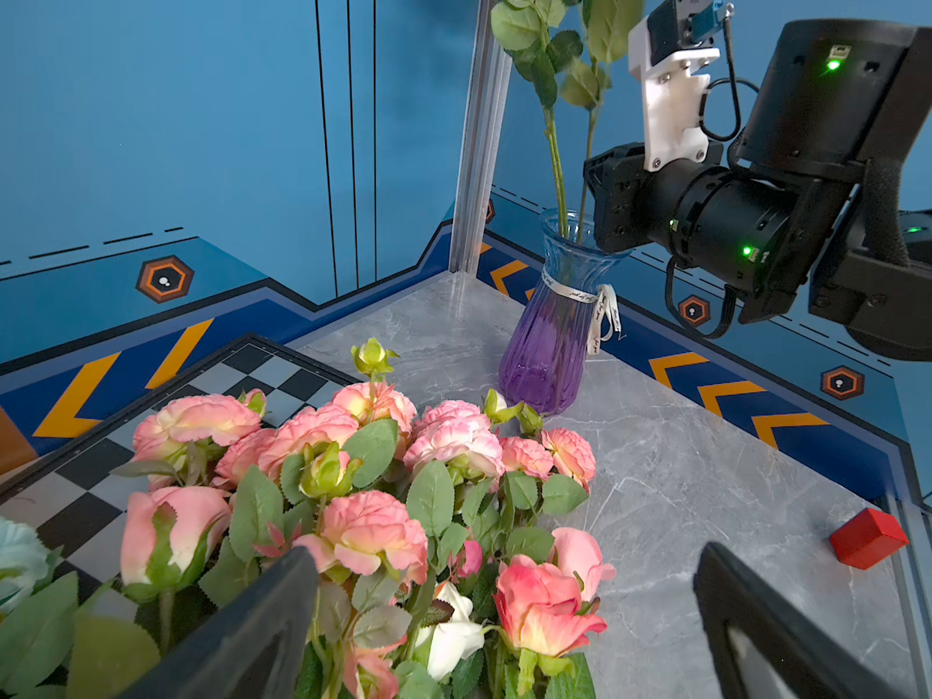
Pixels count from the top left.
Reading the camera's view from left to right, is the gripper reached after the vase?

no

Scanning the camera image from right to left, does the pale pink bloom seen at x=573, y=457 show up later than the gripper?

no

